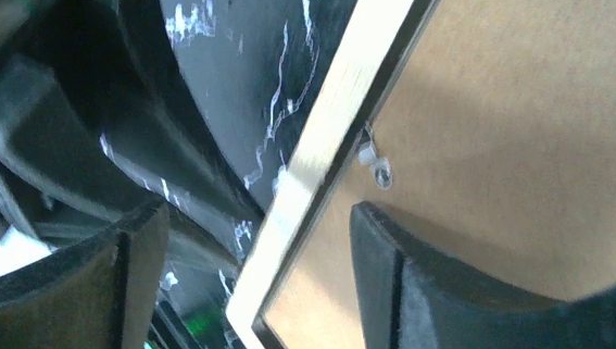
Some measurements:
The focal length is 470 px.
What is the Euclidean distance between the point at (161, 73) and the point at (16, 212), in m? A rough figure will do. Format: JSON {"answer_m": 0.06}
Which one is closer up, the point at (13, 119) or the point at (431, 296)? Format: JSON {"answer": "point at (431, 296)"}
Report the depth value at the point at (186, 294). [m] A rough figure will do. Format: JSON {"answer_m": 0.33}
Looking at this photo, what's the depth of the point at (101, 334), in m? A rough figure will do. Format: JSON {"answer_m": 0.09}
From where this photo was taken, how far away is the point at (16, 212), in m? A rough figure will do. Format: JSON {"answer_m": 0.15}
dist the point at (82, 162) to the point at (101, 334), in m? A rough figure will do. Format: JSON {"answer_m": 0.06}
